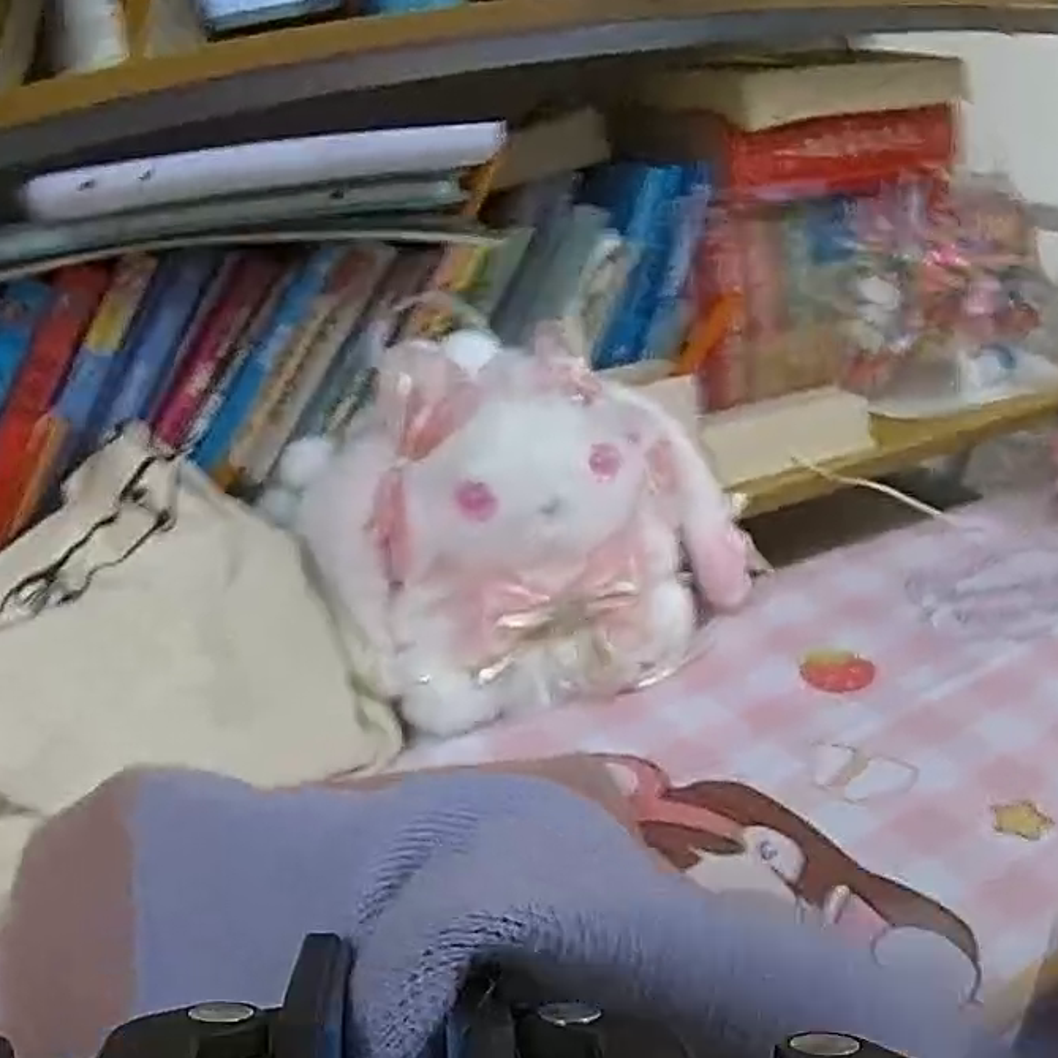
> Which way must the plush rabbit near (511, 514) move to reach the cream garment near (116, 642), left or right?
Left
> In terms of width, is the plush rabbit smaller than 10 cm? (yes/no)
No
